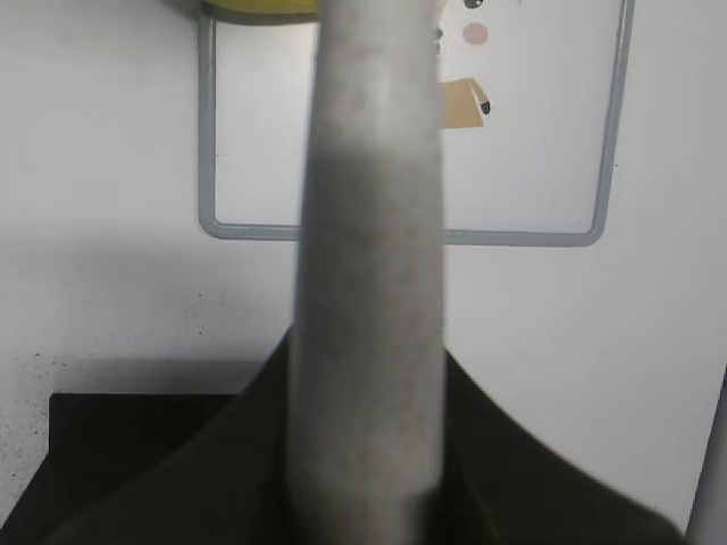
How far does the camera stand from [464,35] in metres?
0.28

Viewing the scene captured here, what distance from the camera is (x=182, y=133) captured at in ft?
0.90

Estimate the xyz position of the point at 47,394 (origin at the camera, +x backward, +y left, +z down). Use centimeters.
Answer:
(-28.4, 16.1, 7.2)

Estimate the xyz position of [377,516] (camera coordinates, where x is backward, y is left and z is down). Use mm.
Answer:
(-77, -2, 36)

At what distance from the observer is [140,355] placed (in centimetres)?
29.0

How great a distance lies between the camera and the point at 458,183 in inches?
11.74

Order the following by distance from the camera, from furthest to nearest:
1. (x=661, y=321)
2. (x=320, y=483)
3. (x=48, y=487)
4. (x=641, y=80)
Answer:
(x=661, y=321) > (x=641, y=80) > (x=48, y=487) > (x=320, y=483)

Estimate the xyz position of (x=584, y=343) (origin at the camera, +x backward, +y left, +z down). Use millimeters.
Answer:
(-334, -130, 55)

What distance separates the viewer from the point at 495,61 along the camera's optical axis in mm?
289

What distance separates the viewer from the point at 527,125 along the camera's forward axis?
299 mm

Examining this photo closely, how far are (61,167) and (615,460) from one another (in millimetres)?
355

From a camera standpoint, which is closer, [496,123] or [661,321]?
[496,123]

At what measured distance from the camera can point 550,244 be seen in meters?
0.31

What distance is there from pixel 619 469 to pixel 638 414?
0.04 metres

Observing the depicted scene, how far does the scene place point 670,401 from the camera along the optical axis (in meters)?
0.35

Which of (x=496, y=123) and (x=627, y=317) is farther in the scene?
(x=627, y=317)

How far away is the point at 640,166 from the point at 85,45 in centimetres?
29.4

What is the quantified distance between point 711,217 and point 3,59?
0.38 m

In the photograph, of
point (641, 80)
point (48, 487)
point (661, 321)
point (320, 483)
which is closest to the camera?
point (320, 483)

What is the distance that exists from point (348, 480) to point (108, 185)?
0.785ft

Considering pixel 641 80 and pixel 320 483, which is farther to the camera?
pixel 641 80

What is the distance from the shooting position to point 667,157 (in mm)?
320

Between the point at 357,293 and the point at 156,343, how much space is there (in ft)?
0.80
